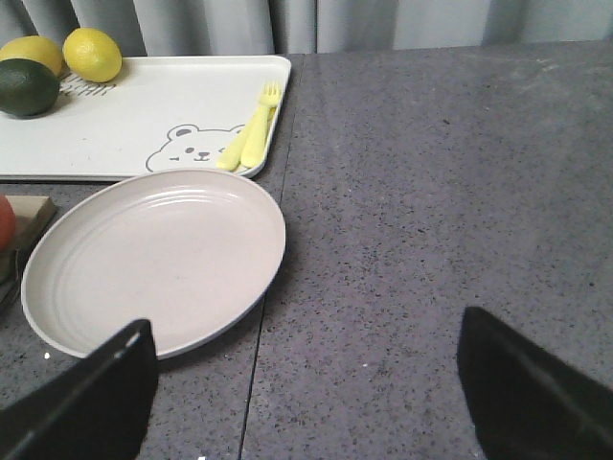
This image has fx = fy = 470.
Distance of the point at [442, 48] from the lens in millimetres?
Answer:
Approx. 657 mm
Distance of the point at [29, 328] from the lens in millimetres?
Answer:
Approx. 354 mm
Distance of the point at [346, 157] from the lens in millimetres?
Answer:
Approx. 484 mm
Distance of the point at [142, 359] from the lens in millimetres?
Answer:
Approx. 102 mm
